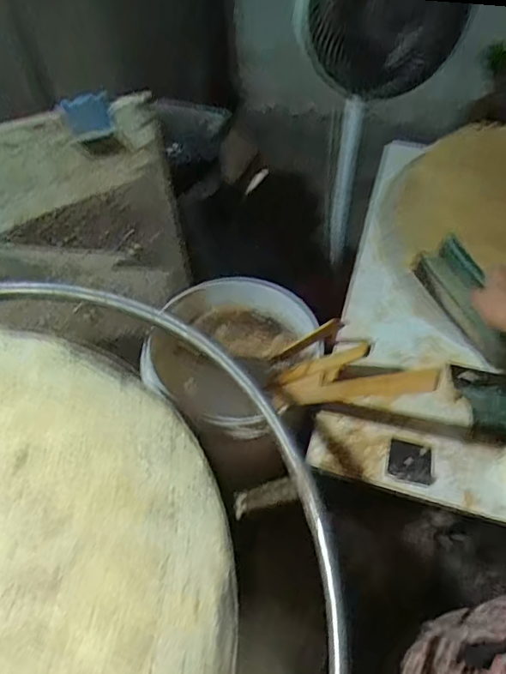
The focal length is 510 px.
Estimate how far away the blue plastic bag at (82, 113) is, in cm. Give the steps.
Edge pixels: (57, 109), (109, 99)
Actual size: about 8.0 cm
Size in the image = sqrt((109 - 57)^2 + (109 - 99)^2) = 53 px
Distance = focal length * actual size / size in the image = 510 * 8.0 / 53 = 77.0 cm
